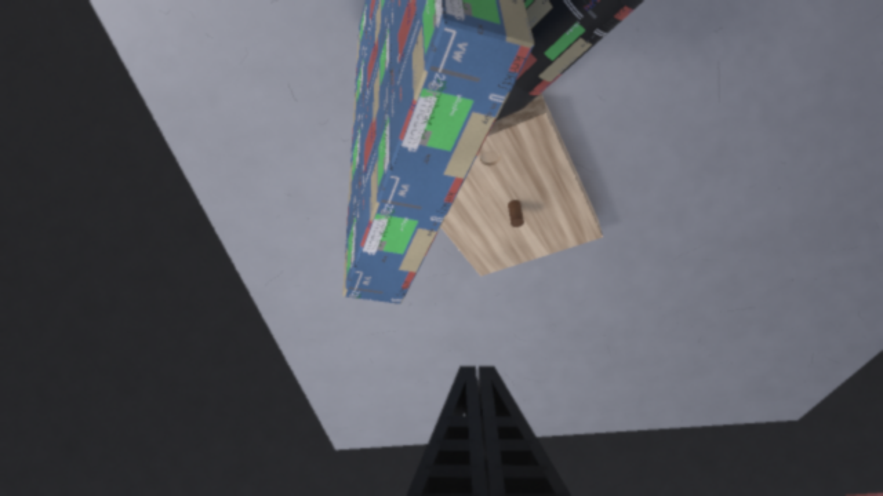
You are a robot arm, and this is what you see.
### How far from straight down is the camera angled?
53 deg.

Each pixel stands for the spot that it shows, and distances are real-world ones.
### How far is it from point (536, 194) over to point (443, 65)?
29 centimetres.

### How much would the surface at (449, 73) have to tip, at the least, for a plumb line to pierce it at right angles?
0 deg.

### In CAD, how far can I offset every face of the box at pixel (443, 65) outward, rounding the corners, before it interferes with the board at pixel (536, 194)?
8 centimetres.

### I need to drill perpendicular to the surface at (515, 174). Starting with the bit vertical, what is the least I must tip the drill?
0 deg.

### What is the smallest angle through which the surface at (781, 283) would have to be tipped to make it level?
0 deg.

